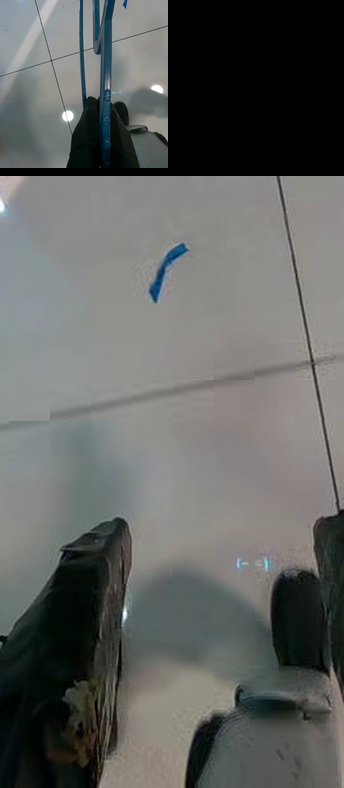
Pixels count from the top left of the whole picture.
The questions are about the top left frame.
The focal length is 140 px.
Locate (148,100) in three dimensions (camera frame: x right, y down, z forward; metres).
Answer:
(0.290, 0.077, 0.629)

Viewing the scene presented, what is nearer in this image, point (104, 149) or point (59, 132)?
point (104, 149)

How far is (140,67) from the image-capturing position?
2.067 feet

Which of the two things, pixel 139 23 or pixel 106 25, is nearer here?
pixel 106 25

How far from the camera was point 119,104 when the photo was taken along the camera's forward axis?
625 millimetres

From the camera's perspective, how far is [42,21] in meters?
0.70

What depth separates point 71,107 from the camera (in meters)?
0.69

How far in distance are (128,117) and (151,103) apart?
12.4 cm

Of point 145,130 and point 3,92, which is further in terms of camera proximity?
point 3,92

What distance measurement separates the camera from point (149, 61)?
62.5 centimetres

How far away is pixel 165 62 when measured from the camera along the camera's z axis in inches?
24.29

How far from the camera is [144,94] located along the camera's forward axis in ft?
2.07

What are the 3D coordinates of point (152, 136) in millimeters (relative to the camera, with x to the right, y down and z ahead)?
(131, 101, 267)

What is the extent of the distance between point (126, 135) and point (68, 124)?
25.75 inches

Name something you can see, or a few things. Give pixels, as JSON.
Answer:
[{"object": "thin blue hanger", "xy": [105, 52]}]

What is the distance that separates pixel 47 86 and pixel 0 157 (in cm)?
46.9

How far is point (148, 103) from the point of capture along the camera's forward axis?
24.74 inches

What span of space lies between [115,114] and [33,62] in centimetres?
70.2
